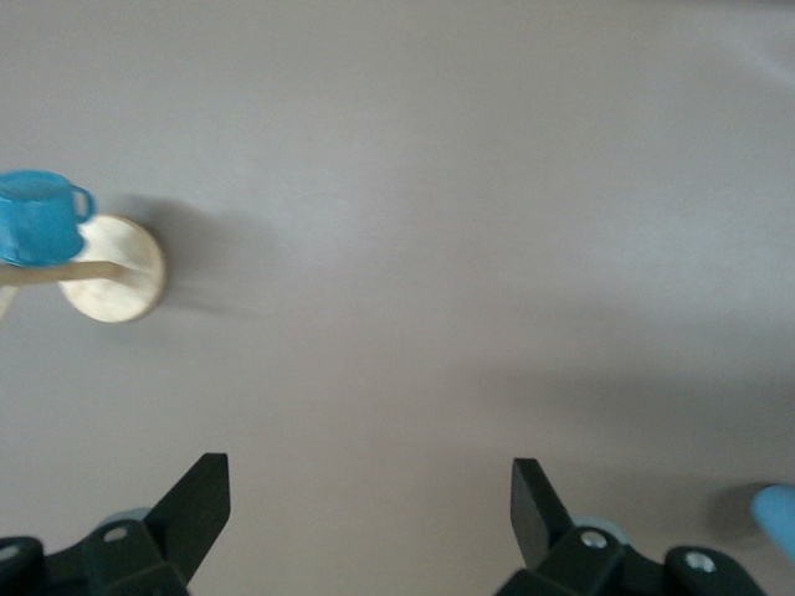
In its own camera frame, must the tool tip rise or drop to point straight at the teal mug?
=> up
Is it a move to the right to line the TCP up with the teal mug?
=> no
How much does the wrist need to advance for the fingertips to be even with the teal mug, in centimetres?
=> around 27.3 centimetres
